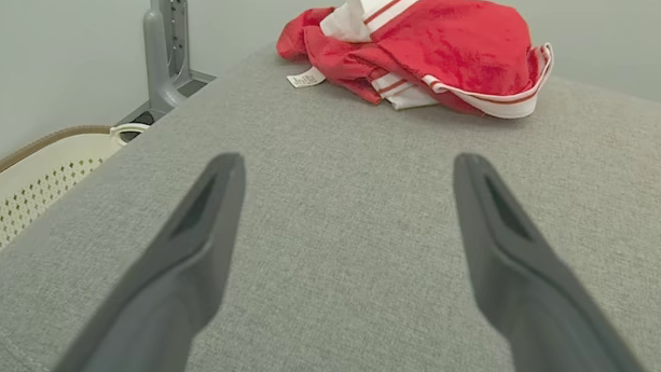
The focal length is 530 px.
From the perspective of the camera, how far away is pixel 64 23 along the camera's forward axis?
2.224ft

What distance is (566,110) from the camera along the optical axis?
471 mm

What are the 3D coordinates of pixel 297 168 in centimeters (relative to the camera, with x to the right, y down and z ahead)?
(-2.3, -1.2, 36.5)

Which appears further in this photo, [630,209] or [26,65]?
[26,65]

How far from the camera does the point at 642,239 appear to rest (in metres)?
0.34

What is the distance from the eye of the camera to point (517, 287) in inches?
3.10

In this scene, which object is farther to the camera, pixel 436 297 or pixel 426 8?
pixel 426 8

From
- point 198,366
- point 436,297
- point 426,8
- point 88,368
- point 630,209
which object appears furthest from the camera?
point 426,8

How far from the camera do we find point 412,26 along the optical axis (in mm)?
428

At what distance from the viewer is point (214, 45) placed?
1.02m

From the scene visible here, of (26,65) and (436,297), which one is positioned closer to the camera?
(436,297)

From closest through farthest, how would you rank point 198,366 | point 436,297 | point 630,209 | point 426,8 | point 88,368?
1. point 88,368
2. point 198,366
3. point 436,297
4. point 630,209
5. point 426,8

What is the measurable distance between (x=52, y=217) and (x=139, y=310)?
0.30 metres

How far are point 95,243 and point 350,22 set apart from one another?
26.7 cm

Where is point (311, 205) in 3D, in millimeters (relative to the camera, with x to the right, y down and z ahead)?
(-12, 12, 338)

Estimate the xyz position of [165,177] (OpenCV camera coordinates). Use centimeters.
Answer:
(-11.1, -0.6, 35.3)

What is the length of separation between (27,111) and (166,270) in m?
0.70

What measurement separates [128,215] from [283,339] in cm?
12.7

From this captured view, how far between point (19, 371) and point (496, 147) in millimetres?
339

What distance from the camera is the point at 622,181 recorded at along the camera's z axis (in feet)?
1.26

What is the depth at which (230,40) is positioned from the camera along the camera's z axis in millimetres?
1006

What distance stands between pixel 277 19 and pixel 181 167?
0.65 meters

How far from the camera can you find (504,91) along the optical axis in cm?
40.9
